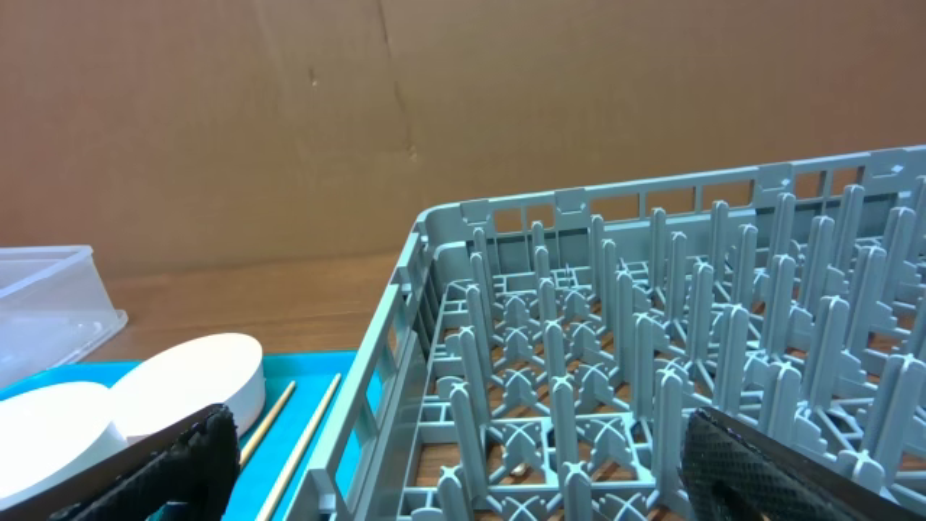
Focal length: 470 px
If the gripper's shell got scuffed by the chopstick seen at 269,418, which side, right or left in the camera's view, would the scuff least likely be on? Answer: right
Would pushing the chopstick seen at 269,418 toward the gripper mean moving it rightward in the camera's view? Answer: yes
